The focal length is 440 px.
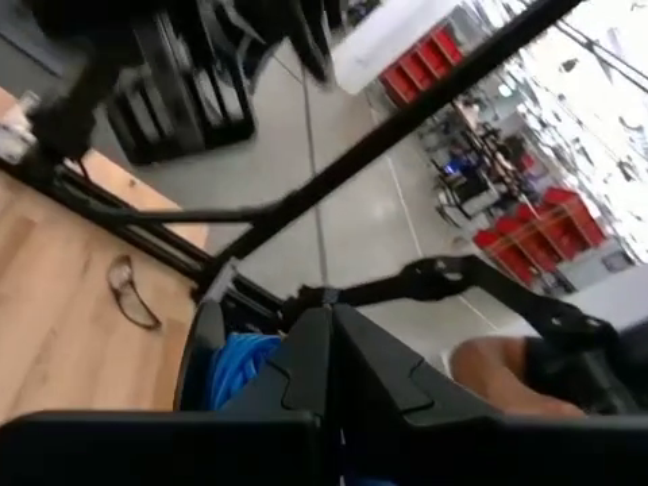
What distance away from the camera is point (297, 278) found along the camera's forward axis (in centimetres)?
257.9

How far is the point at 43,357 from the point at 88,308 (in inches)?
4.17

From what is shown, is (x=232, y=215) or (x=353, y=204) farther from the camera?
(x=353, y=204)

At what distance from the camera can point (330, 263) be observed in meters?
2.985

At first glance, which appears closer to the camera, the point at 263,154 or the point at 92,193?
the point at 92,193

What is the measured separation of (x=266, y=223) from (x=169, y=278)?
22.5cm

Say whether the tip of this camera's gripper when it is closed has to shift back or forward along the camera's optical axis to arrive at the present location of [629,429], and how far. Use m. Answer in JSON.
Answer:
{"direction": "back", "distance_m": 0.073}

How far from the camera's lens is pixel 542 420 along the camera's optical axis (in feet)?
0.120

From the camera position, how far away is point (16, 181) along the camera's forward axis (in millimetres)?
664

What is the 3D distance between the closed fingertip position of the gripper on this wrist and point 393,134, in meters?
0.593

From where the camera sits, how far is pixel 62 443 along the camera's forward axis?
1.33 inches

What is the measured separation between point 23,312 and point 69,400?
0.138 m

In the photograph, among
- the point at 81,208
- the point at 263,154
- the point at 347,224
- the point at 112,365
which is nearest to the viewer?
the point at 112,365

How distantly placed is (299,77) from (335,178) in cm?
452.0

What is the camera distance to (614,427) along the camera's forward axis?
0.037 meters

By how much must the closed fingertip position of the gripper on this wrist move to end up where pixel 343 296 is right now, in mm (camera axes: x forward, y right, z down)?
(805, 38, 90)

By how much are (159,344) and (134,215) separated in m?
0.239

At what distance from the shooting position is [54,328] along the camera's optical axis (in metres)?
0.590

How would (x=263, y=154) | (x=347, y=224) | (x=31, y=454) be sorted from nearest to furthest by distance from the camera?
(x=31, y=454)
(x=263, y=154)
(x=347, y=224)

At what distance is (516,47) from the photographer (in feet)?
1.958

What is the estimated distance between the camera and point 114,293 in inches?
27.49

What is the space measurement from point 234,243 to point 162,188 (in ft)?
4.790

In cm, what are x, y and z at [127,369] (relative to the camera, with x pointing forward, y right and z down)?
(64.7, -30.4, 19.5)

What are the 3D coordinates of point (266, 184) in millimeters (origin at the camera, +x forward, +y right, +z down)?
(2953, -396, -399)

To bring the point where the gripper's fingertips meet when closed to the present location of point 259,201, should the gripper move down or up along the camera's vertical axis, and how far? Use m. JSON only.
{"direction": "up", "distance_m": 0.281}

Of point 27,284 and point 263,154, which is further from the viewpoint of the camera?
point 263,154

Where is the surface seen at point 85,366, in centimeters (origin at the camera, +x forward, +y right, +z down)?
(59.7, -34.4, 17.8)
